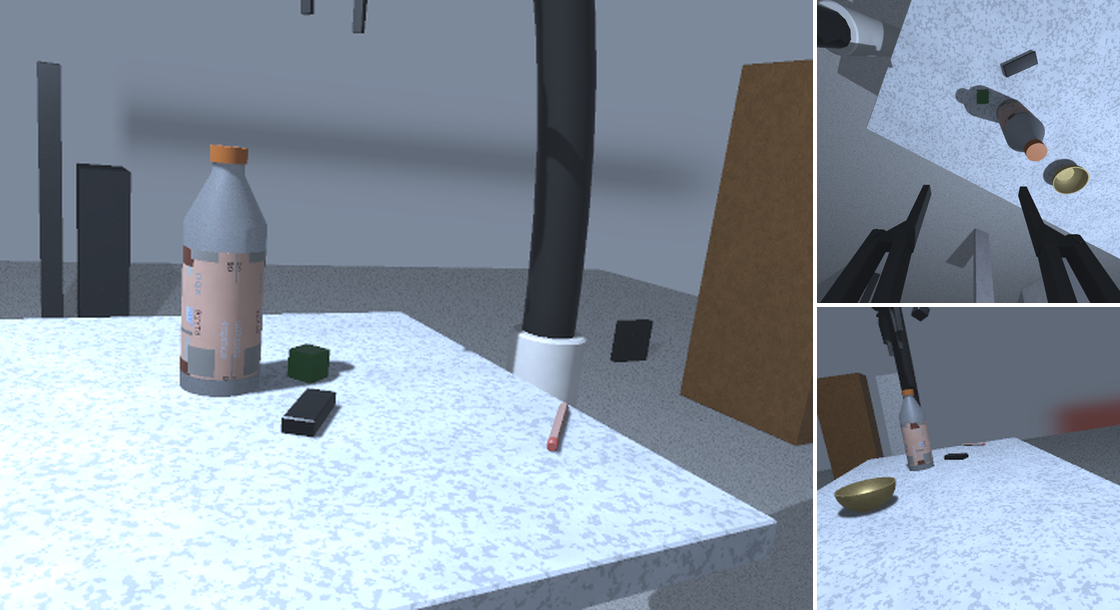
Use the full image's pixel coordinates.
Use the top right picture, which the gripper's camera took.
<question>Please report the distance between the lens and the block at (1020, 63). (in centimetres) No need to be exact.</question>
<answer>about 36 cm</answer>
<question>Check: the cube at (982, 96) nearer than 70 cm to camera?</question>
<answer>yes</answer>
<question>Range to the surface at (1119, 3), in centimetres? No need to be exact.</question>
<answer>about 32 cm</answer>
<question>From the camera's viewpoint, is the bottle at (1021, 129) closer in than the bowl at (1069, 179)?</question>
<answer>yes</answer>
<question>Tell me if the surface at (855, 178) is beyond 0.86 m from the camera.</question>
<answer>yes</answer>
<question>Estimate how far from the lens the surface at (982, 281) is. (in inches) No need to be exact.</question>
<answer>about 52 in</answer>
